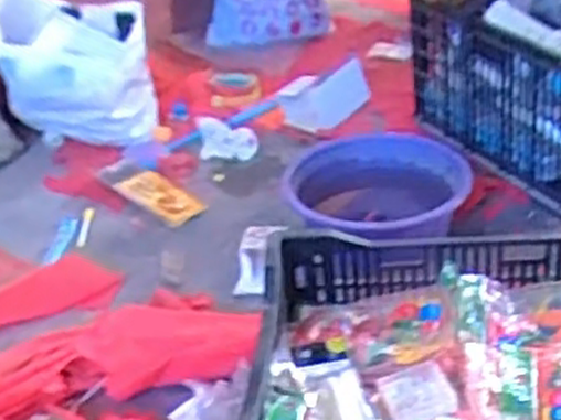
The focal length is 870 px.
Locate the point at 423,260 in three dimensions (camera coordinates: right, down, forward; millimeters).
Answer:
(170, 60, 1027)

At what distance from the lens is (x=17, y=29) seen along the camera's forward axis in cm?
193.0

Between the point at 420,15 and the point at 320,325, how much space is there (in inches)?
33.82

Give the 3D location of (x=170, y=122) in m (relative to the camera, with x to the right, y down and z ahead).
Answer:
(-0.238, -0.190, 1.964)

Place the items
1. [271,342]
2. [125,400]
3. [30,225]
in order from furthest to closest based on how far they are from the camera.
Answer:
[30,225] → [125,400] → [271,342]

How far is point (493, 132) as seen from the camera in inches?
59.63

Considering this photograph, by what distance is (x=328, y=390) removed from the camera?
2.748 feet

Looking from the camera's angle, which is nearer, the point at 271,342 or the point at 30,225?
the point at 271,342

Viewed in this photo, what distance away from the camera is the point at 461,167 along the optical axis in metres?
1.53

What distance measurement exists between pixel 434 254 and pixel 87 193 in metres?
0.85

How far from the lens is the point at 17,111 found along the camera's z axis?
6.225ft

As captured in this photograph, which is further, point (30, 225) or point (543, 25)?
point (30, 225)

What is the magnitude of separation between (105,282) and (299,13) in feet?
4.61

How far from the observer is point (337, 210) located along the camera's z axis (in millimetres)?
1569

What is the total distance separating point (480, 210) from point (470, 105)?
0.22 m

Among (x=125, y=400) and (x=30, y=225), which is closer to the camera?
(x=125, y=400)

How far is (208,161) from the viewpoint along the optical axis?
1796 mm

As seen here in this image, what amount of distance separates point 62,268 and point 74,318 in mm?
78

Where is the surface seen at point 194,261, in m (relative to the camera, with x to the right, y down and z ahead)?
(-0.146, 0.090, 1.532)

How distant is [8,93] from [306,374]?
121.1cm

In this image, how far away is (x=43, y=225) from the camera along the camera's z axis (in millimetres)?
1608

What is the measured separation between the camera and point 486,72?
1468 mm

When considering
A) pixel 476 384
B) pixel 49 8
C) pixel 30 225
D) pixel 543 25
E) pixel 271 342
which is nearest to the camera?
pixel 476 384
